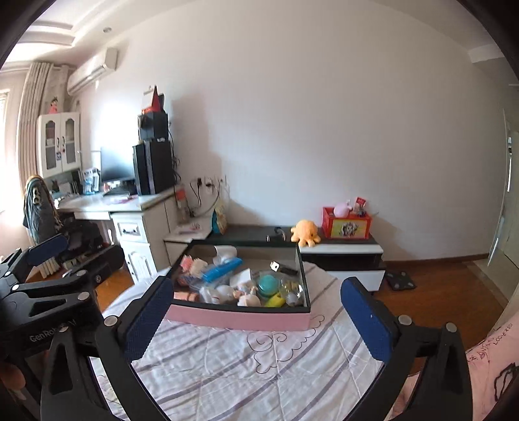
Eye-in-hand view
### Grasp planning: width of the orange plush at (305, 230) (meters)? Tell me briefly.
Roughly 0.16 meters.

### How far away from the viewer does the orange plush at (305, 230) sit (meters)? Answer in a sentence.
It's about 1.21 meters away.

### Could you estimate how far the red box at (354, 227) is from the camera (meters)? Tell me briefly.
About 1.24 meters from the camera.

